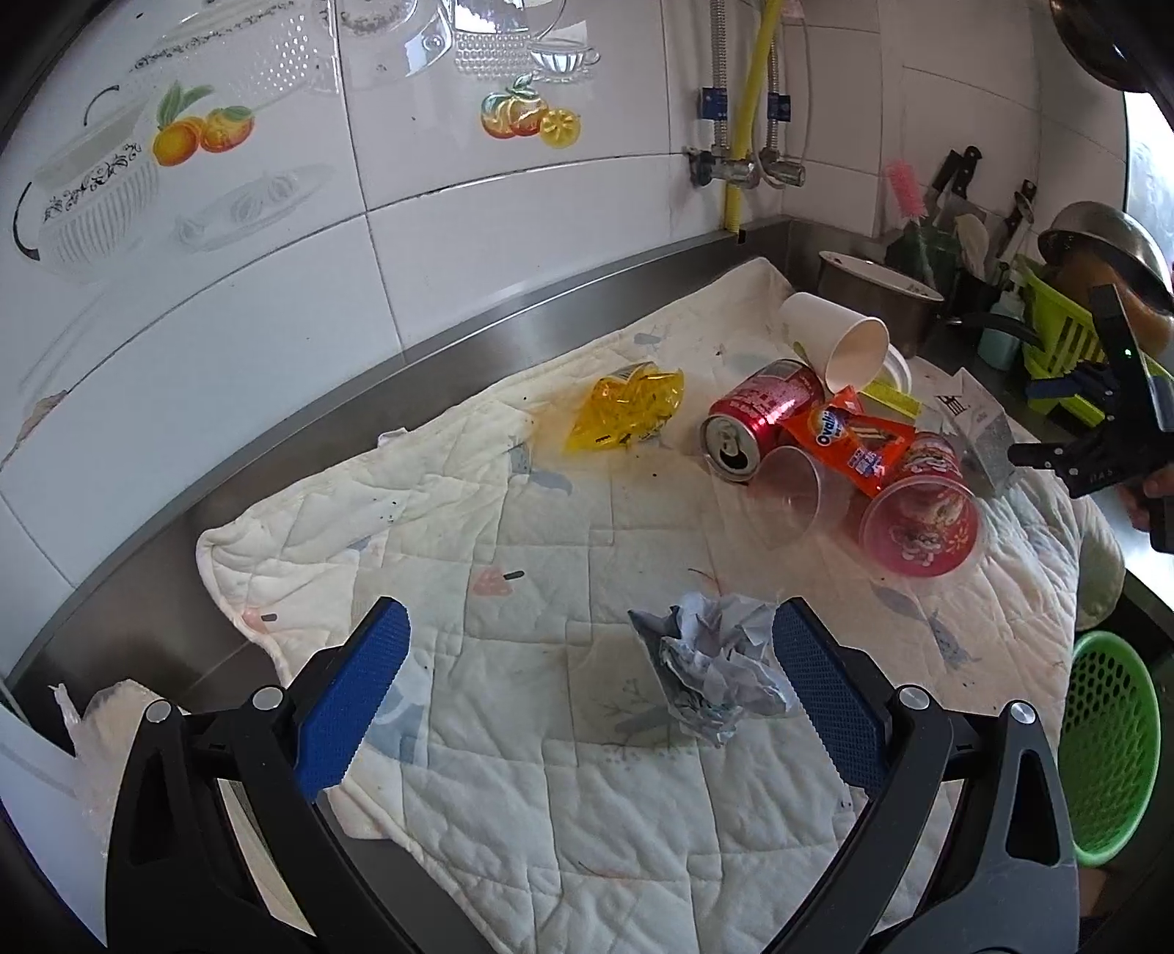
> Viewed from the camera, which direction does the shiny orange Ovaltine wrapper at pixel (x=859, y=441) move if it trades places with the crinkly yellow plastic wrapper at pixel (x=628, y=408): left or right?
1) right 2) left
2
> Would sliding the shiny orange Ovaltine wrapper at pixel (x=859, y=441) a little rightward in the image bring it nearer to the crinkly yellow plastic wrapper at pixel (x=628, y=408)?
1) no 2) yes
1
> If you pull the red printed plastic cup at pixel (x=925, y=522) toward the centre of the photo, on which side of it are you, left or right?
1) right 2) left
2
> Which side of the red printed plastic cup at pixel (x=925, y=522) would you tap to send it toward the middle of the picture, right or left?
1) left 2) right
2
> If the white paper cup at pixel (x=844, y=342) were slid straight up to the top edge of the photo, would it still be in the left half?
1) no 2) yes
1
